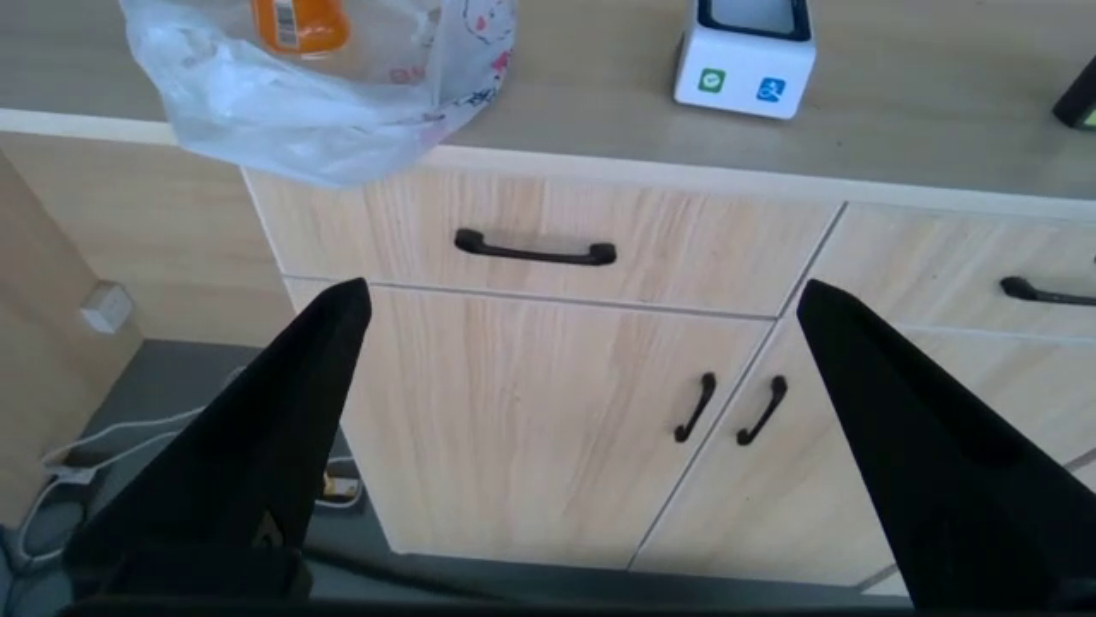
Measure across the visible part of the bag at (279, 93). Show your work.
Real size ≈ 20.7 cm
Edge pixels: (161, 93), (497, 93)
Size in the image = 497 - 161 = 336 px
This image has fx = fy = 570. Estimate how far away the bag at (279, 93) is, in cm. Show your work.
Distance from the camera = focal length · real size / size in the image = 570 · 20.7 / 336 = 35.1 cm
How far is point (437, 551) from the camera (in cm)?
102.2
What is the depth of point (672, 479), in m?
0.738
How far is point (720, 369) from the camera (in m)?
0.551
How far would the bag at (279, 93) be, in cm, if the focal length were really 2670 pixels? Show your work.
Distance from the camera = focal length · real size / size in the image = 2670 · 20.7 / 336 = 164.5 cm
